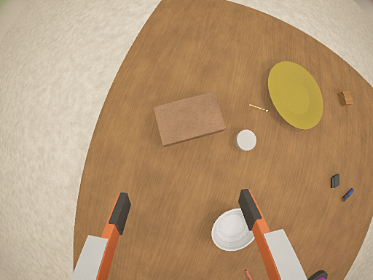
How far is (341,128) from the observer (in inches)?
11.13

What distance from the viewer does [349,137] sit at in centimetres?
27.9

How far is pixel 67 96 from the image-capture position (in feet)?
3.152

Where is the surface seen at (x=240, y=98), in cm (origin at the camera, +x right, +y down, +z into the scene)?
(10.6, -8.0, 29.5)

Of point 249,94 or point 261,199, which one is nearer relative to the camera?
point 261,199

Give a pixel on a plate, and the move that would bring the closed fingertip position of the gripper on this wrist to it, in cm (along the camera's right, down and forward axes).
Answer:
(295,94), offset (24.3, -15.7, 14.3)

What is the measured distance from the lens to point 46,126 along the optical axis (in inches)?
37.06

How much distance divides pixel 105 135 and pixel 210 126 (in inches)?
7.96

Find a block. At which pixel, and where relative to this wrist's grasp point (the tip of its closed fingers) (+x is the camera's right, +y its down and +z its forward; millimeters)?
[345,98], offset (426, -167, 120)

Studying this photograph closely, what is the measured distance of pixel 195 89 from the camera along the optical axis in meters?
0.299

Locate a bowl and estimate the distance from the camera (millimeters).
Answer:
(232,231), 264 millimeters

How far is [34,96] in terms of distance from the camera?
981mm

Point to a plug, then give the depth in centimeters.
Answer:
[335,181], 26.1 centimeters

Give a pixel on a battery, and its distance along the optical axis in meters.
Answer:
[348, 194], 0.251 meters

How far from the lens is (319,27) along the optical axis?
1.007 meters

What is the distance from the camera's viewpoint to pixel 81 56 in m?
0.998

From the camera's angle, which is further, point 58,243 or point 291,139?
point 58,243

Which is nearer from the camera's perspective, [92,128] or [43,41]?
[92,128]

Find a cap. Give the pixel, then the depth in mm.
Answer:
[245, 140], 270 mm

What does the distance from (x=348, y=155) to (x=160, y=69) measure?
1.724ft

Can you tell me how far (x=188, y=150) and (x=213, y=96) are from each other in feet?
0.347

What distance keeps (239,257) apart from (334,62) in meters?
0.597

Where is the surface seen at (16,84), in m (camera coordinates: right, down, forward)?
(-1.967, -0.644, 1.018)
